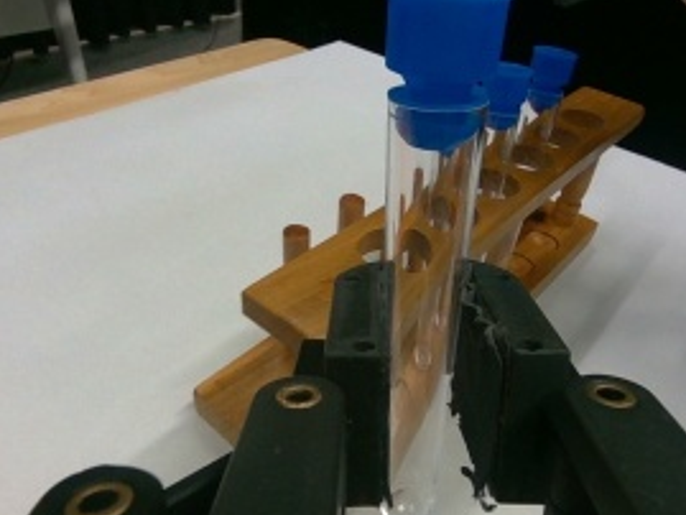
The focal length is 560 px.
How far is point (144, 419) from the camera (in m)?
0.214
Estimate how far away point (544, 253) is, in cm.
30.1
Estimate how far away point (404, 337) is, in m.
0.084
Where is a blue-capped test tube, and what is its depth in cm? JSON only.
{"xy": [447, 19], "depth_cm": 5.9}
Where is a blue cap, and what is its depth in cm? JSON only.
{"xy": [511, 82], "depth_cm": 18.4}
